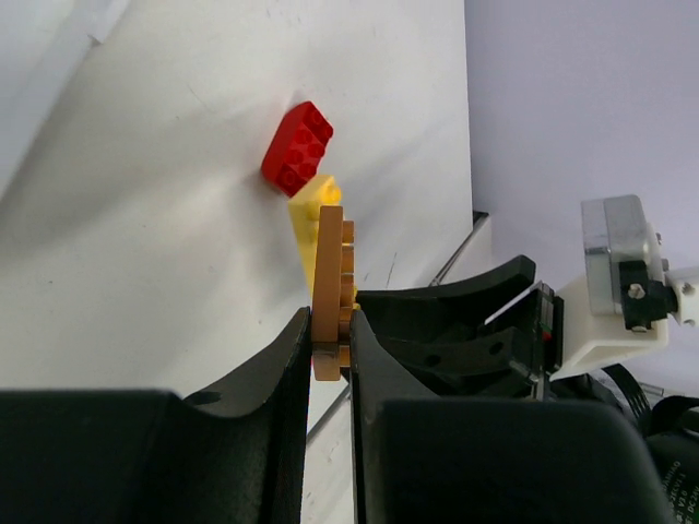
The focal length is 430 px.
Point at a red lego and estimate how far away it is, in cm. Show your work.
Pixel: (297, 147)
Opposite edges: (279, 186), (316, 108)
Size in the image = √((316 − 279)² + (186 − 108)²) = 86 px
Real size ≈ 5.9 cm
Distance from the camera = focal length × real size ÷ size in the image = 430 × 5.9 ÷ 86 = 29.5 cm
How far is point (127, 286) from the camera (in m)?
0.223
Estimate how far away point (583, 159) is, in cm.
53.3
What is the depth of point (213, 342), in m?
0.278
